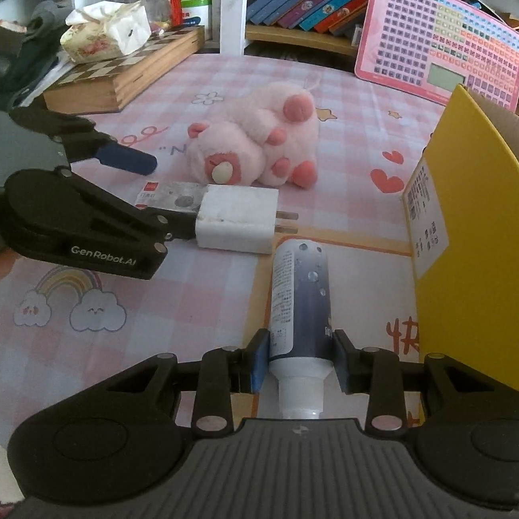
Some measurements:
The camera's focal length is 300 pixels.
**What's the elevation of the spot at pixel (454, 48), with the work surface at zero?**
It's 103 mm up.

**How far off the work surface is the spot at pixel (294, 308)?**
Its height is 42 mm.

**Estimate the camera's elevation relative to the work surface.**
The camera is at 168 mm.

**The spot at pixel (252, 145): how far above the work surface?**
It's 46 mm up.

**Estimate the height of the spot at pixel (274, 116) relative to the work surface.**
Its height is 64 mm.

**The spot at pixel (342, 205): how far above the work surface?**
Its height is 0 mm.

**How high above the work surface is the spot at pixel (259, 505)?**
Its height is 118 mm.

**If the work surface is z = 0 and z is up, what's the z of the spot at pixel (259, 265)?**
Its height is 0 mm.

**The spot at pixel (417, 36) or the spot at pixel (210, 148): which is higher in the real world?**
It's the spot at pixel (417, 36).

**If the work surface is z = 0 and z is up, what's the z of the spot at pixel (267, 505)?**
It's 119 mm up.

